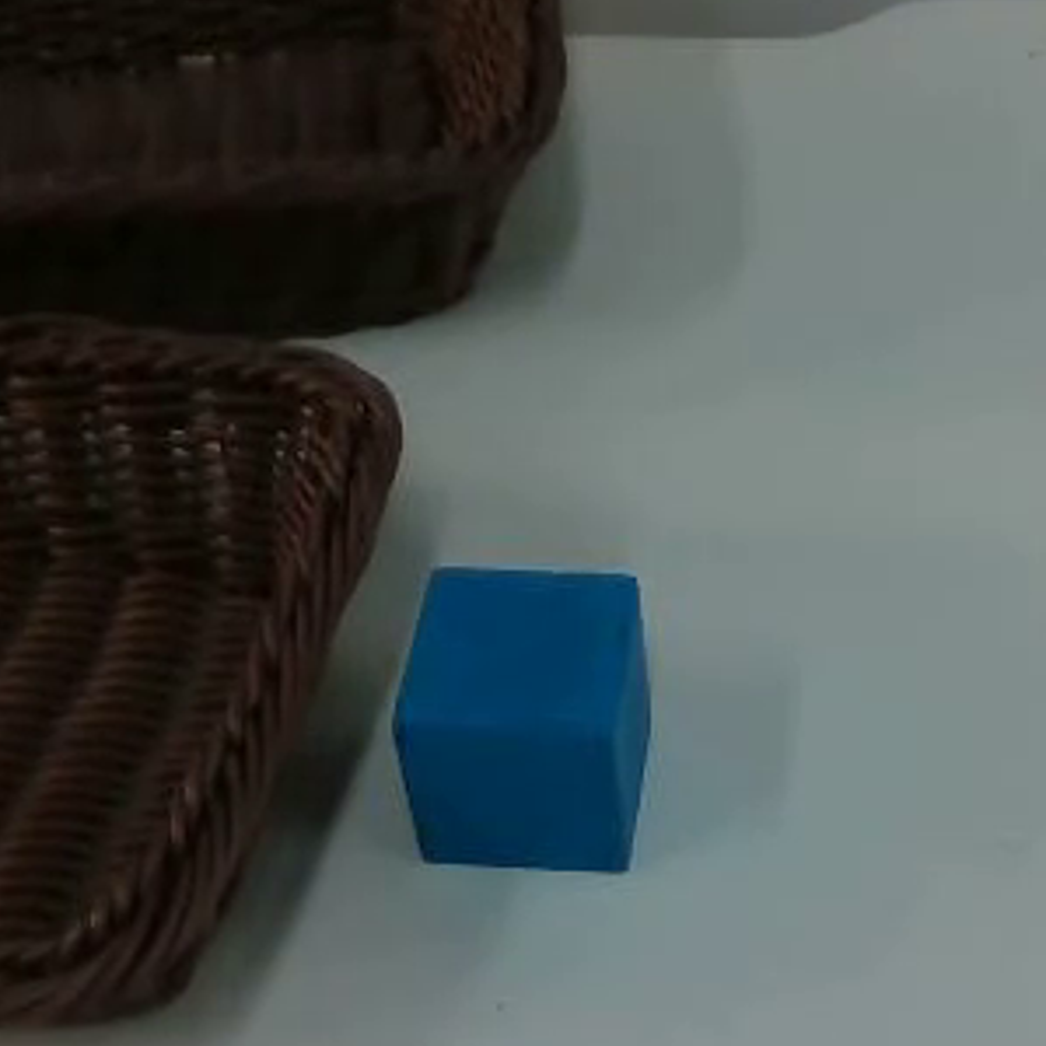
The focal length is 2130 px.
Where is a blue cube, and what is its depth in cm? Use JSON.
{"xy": [526, 715], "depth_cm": 46.1}
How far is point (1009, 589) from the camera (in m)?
0.548
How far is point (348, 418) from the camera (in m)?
0.496
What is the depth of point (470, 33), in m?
0.654
